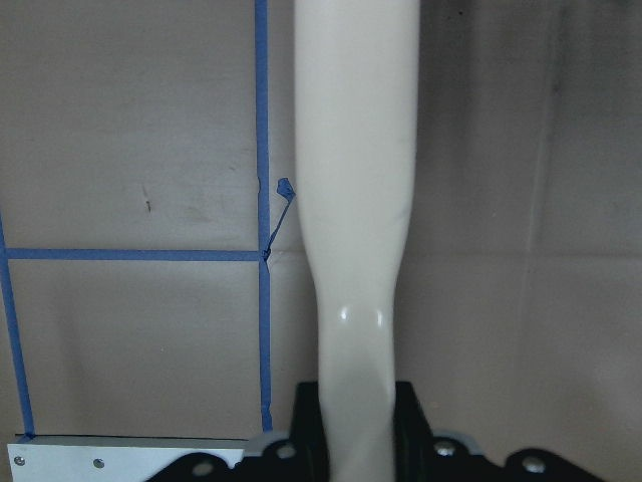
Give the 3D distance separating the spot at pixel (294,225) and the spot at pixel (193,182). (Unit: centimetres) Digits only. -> 10
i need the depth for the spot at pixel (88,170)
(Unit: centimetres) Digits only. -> 40
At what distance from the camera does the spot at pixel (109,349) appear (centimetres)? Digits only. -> 44
